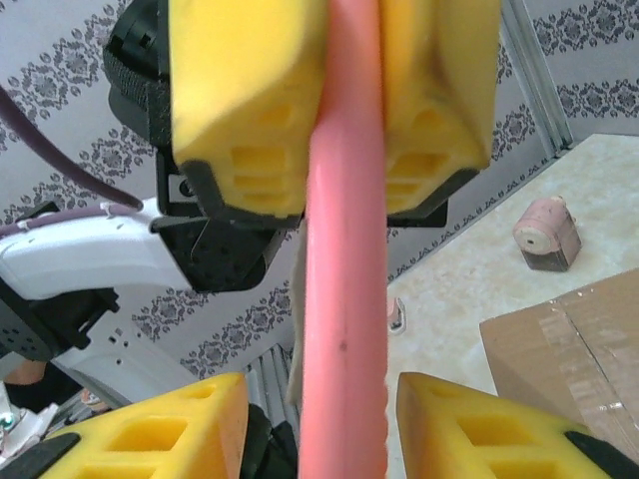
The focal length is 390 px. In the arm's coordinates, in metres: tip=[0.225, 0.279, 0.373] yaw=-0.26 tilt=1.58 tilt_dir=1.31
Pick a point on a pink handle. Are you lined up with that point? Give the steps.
Pink handle: at (344, 428)
Where the gripper would land if lowered vertically: below the picture
Gap right in the picture: about 0.015 m
Gap up in the picture: about -0.029 m, after correcting for the viewing angle (in raw pixels, the point is above the landing spot)
Picture right, in the arm's axes = (cos(yaw), sin(yaw)) = (cos(-0.26), sin(-0.26)) = (0.966, -0.257)
Picture up, in the arm's axes = (-sin(yaw), cos(yaw)) = (0.257, 0.966)
Move = gap right * picture right + gap up * picture up = 0.015 * (0.966, -0.257) + (-0.029) * (0.257, 0.966) = (0.007, -0.032) m
Target = tip + move = (0.225, 0.279) + (0.007, -0.032) = (0.232, 0.247) m
Distance to move = sqrt(0.007^2 + (-0.032)^2) = 0.033 m
Lined up (within 0.02 m)? 0.033 >= 0.02, so no
